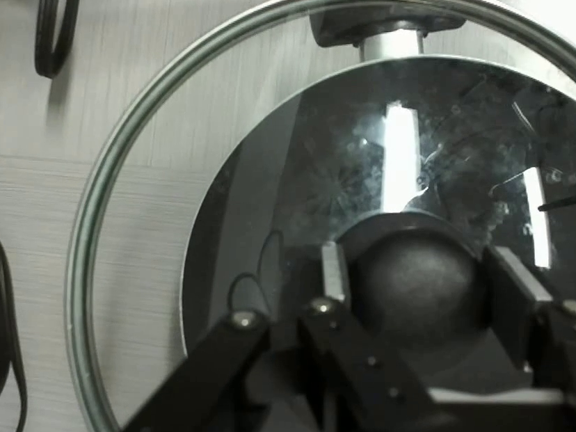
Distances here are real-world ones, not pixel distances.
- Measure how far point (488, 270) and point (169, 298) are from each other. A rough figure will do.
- 11 inches
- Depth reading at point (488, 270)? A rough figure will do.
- 6 inches
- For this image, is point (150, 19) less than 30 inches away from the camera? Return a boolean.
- True
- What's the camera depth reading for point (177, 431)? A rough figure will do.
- 3 inches
